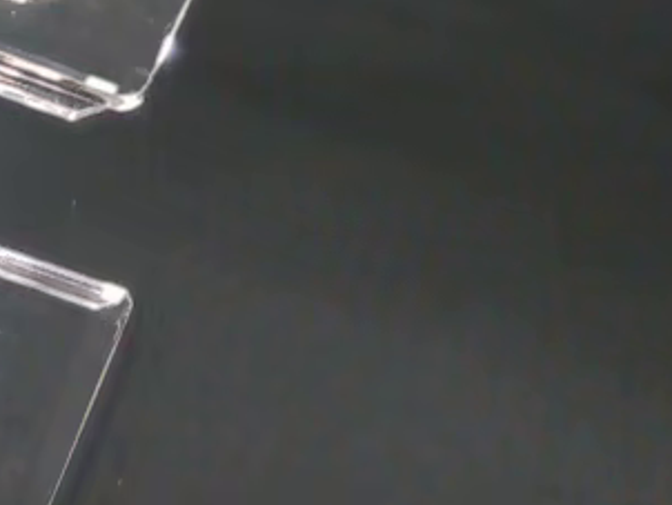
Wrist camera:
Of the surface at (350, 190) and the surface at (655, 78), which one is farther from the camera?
the surface at (655, 78)
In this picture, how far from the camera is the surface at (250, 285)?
approximately 47.2 cm
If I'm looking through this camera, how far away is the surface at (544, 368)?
approximately 48.5 cm
